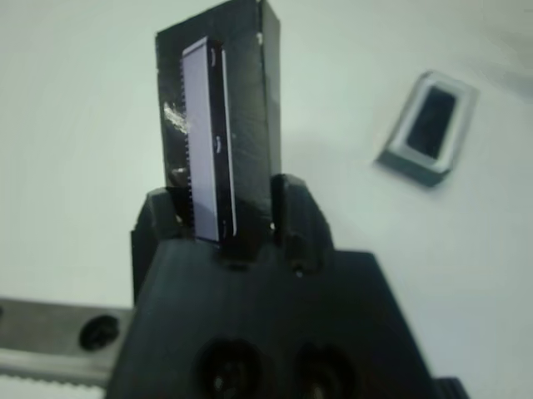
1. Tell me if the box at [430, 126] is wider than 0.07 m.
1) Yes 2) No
2)
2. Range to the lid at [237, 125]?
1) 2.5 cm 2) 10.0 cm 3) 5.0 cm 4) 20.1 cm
2)
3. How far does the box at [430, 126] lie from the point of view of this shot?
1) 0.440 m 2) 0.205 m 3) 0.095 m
2)
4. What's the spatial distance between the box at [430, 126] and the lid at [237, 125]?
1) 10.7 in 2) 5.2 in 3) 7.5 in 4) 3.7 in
3)
